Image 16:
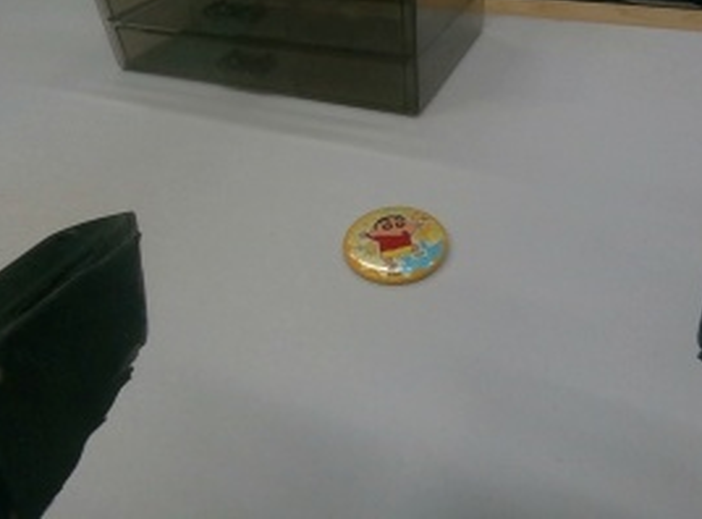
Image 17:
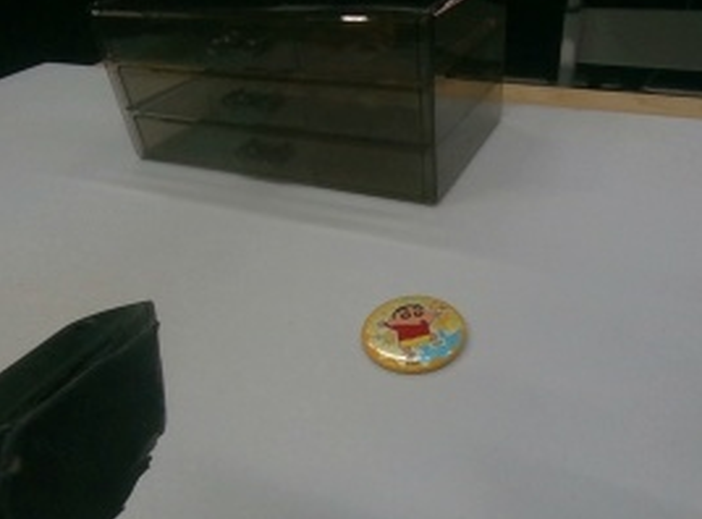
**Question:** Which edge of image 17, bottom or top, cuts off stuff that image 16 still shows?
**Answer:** bottom

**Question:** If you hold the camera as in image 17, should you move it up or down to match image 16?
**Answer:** down

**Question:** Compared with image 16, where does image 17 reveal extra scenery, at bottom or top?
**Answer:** top

